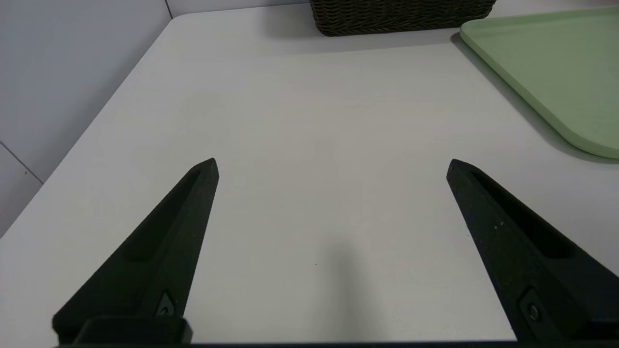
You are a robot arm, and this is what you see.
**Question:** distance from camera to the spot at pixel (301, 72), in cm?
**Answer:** 37.3 centimeters.

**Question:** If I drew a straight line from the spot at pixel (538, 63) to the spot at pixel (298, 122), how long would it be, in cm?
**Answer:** 27.8 centimeters.

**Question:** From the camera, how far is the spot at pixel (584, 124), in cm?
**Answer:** 26.4 centimeters.

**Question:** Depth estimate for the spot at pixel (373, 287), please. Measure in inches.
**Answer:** 7.2 inches.

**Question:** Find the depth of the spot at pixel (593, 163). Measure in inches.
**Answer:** 9.3 inches.

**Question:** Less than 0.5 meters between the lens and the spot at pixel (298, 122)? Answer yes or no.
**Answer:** Yes.

